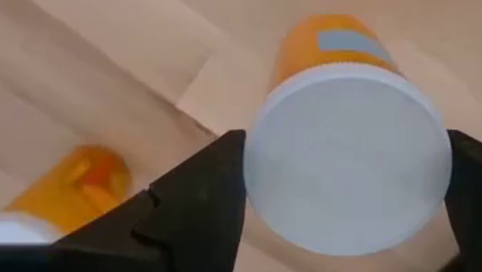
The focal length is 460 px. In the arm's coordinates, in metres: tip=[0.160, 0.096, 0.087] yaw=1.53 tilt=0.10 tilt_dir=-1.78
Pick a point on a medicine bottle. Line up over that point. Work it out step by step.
Medicine bottle: at (336, 51)
Where the gripper would land: (349, 146)
Gap right in the picture ≈ -0.004 m
Gap up in the picture ≈ 0.020 m
Picture right, in the arm's axes = (cos(yaw), sin(yaw)) = (cos(1.53), sin(1.53)) = (0.041, 0.999)
Picture up, in the arm's axes = (-sin(yaw), cos(yaw)) = (-0.999, 0.041)
Move = gap right × picture right + gap up × picture up = -0.004 × (0.041, 0.999) + 0.020 × (-0.999, 0.041) = (-0.020, -0.003) m
New position = tip + move = (0.160, 0.096) + (-0.020, -0.003) = (0.140, 0.093) m
Distance to move = √((-0.020)² + (-0.003)²) = 0.02022 m
Lined up to begin with (within 0.02 m)? 0.02022 ≥ 0.02, so no
